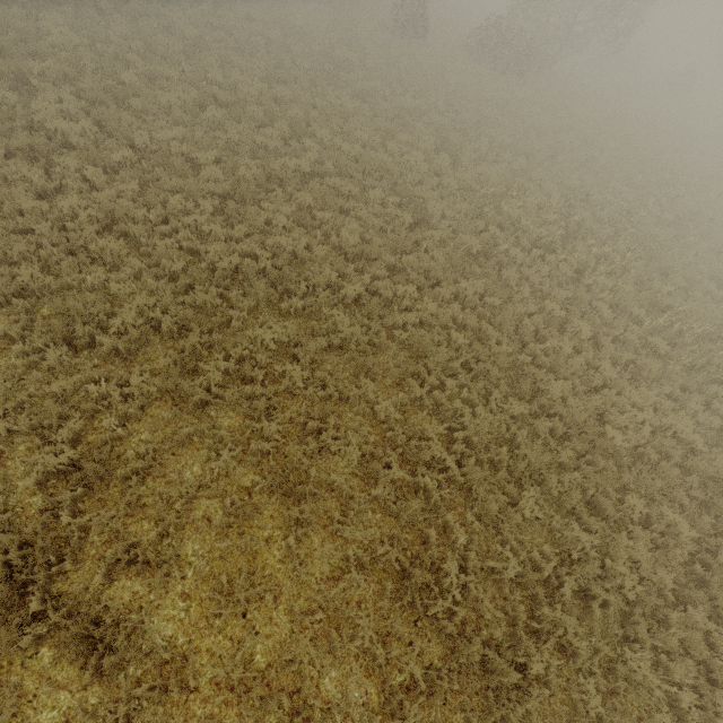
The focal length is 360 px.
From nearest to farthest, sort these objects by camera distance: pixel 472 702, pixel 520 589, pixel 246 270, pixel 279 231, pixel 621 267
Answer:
1. pixel 472 702
2. pixel 520 589
3. pixel 246 270
4. pixel 279 231
5. pixel 621 267

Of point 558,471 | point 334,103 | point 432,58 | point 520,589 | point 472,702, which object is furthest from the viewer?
point 432,58

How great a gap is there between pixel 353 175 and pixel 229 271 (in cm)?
668

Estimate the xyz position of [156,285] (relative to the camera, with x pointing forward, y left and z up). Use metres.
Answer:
(7.68, 4.36, 1.62)

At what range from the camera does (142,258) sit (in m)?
8.27

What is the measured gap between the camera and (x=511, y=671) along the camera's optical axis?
16.0 feet

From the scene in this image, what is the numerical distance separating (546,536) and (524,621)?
1.60 metres

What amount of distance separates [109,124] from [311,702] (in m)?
14.2

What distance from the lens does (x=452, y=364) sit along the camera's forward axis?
812 cm

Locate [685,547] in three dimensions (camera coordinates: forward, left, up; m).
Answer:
(6.99, -6.26, -3.59)

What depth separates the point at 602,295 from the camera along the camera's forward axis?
37.4 ft

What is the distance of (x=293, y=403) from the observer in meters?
7.04

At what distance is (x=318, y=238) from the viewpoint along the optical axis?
1006 centimetres

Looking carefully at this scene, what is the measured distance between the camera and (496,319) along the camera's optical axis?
966 cm

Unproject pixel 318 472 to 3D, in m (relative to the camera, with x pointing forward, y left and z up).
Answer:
(6.38, 0.77, -1.96)

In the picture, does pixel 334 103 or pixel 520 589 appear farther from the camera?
pixel 334 103

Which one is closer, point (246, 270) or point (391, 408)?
point (391, 408)

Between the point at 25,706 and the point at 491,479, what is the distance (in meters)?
7.18

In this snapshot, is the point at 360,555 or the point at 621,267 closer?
the point at 360,555

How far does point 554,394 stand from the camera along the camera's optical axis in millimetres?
8328

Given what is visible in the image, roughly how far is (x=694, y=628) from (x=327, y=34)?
97.4ft

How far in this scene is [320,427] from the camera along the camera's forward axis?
22.0ft
